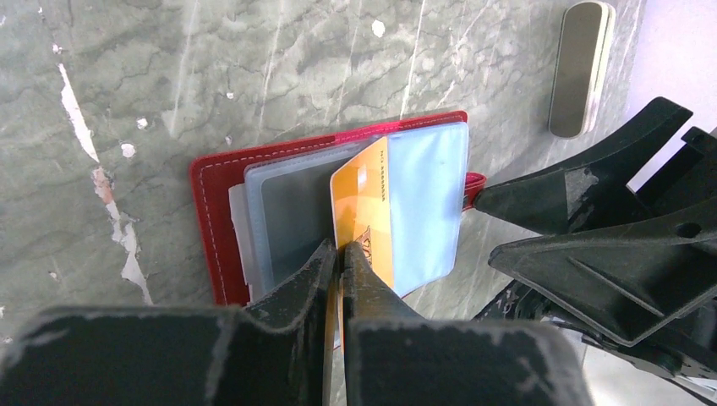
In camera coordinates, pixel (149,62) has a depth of 10.4cm.
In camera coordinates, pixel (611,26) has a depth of 28.6cm.
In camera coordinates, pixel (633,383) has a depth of 71.5cm.
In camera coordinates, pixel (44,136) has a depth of 9.2cm.
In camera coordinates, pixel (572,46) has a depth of 28.7cm.
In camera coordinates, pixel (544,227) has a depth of 23.6cm.
